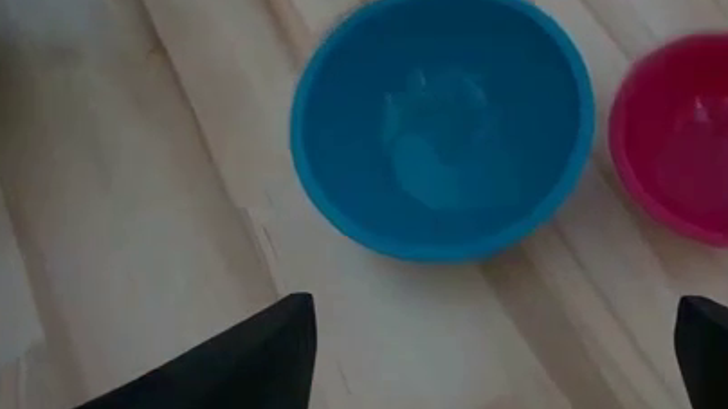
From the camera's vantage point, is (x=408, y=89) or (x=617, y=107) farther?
(x=408, y=89)

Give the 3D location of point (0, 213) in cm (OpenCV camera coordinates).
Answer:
(-23.5, 0.6, 41.5)

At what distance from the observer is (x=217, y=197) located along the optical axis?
381 mm

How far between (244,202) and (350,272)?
8.3 centimetres

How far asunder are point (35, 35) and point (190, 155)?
0.167 m

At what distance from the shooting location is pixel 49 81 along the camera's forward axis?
44.1 centimetres

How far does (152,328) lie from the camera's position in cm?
36.3

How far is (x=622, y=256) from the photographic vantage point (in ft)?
1.015

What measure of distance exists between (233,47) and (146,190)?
11.1cm

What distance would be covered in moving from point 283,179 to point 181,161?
0.236 ft

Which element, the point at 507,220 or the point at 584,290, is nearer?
the point at 507,220

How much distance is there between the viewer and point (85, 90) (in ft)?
1.416

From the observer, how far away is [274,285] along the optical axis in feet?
1.160

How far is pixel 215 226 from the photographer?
0.375 m

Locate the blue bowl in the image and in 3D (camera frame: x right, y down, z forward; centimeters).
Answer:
(442, 118), at (4.8, -5.2, 35.3)

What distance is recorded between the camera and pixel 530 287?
0.317 m

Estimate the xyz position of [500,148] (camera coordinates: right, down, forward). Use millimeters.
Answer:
(80, -33, 337)

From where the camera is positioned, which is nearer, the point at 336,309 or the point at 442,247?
the point at 442,247
